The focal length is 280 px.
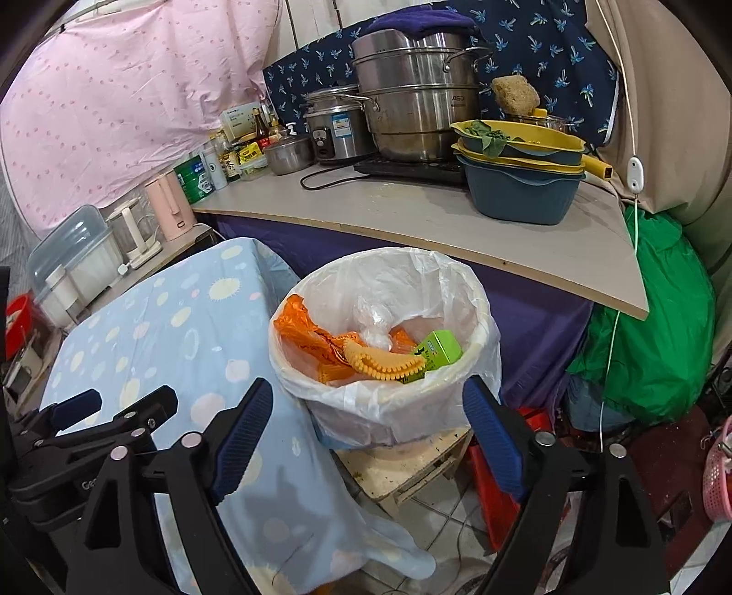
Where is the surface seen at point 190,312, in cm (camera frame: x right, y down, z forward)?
(-30.3, 0.9, 41.6)

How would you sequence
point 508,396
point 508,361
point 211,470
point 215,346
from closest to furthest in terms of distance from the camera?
point 211,470 → point 215,346 → point 508,361 → point 508,396

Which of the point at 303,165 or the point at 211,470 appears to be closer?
the point at 211,470

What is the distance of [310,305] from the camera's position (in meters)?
0.39

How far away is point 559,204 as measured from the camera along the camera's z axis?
1.116 feet

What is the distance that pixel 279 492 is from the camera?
206 mm

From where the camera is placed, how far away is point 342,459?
1.422ft

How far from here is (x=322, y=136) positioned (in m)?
0.73

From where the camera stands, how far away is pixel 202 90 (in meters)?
0.82

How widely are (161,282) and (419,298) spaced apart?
0.55 m

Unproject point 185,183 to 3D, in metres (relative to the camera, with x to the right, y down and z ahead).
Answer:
(-0.720, -0.491, 0.872)

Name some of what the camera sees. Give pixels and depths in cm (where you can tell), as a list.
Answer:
- white-lined trash bin [389,402]: 22.4 cm
- clear plastic bag [377,321]
- green carton [439,350]: 27.1 cm
- yellow foam net [384,364]
- orange wrapper [297,329]: 30.2 cm
- green bag [649,343]

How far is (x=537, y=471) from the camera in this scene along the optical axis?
0.06m

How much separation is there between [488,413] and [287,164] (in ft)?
3.22

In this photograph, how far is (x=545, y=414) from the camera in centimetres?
60.8

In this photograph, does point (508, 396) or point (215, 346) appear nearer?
point (215, 346)

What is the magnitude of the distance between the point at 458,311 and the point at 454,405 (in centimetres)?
13.8

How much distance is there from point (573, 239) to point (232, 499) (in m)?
0.55
